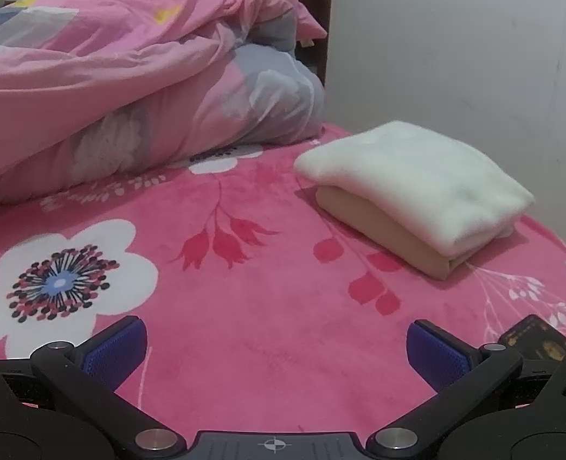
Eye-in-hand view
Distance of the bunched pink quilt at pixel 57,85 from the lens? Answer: 40.8 cm
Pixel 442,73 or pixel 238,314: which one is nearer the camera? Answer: pixel 238,314
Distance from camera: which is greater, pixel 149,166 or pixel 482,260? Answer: pixel 149,166
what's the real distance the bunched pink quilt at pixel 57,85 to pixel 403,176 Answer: 43.2 cm
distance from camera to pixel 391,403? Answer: 30.9 cm
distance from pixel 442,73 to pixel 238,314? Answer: 135.0 cm
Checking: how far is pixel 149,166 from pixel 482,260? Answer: 53.4 cm
